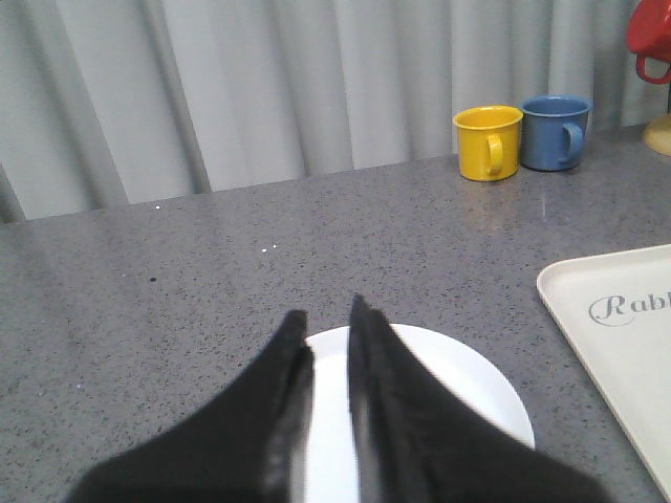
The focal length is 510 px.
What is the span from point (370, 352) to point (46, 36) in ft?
2.234

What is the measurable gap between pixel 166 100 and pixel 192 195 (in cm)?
13.1

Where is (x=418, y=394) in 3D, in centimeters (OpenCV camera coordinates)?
(1.3, 2.6, 8.1)

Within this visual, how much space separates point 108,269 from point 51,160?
0.696ft

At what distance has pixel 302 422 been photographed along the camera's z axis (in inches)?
3.67

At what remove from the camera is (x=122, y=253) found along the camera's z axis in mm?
591

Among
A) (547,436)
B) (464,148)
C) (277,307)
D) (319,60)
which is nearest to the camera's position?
(547,436)

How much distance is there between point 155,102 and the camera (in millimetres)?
652

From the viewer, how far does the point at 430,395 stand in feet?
0.265

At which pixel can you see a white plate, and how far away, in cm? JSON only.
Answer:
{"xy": [461, 378], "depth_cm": 33.4}

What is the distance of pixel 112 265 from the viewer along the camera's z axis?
566 mm

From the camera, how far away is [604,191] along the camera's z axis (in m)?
0.542

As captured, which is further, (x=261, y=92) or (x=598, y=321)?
(x=261, y=92)

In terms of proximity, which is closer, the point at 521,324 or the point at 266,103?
the point at 521,324

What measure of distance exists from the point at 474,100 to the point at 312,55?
0.691 feet

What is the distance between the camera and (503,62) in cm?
63.8

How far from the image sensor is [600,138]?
0.665 m

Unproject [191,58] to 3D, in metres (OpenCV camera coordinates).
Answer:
(-0.175, -0.206, 0.625)
